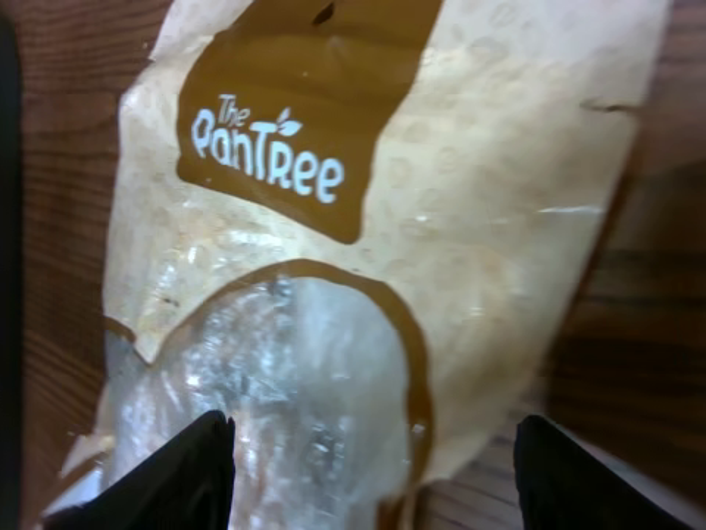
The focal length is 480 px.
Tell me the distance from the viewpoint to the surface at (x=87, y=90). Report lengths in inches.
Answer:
8.5 inches
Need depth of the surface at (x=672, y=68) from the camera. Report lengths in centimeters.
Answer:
8.5 centimeters
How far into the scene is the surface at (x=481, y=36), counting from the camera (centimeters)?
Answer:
9.3 centimeters
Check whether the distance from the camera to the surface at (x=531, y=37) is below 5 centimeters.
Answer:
nope
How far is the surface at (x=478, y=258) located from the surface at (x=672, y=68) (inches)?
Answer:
2.0 inches
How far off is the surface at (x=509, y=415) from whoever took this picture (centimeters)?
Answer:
10.9 centimeters
